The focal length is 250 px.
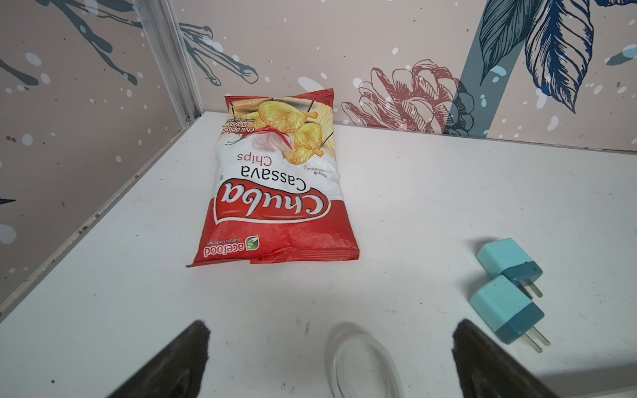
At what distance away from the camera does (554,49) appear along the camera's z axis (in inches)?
15.40

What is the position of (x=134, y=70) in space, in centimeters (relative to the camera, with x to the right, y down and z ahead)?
(-31.4, -20.7, 43.3)

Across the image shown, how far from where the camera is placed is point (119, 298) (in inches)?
10.33

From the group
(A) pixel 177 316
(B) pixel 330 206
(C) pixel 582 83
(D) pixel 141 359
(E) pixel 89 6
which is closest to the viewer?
(D) pixel 141 359

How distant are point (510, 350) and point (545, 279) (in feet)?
0.33

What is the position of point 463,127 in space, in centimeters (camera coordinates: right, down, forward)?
(30.2, -13.9, 49.6)

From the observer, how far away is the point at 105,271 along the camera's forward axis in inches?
11.12

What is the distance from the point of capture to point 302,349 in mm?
229

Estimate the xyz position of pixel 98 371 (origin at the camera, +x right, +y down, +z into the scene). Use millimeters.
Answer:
(-184, 135, 221)

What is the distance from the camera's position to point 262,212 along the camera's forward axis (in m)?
0.28

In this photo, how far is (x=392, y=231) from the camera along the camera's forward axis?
0.32 m

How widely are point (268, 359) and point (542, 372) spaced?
24.1cm

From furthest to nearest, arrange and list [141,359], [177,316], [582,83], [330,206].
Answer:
[582,83]
[330,206]
[177,316]
[141,359]

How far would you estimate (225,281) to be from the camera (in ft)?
0.90

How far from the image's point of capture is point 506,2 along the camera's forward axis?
0.36 meters

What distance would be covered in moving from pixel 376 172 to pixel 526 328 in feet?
0.82

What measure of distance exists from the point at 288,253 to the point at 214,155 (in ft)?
0.78

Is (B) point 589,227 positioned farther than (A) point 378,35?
No

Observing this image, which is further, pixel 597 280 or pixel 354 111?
pixel 354 111

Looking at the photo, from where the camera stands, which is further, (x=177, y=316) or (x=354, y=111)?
(x=354, y=111)

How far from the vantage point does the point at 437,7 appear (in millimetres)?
383

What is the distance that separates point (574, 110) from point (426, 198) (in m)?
0.37

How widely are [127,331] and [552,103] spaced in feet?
2.33
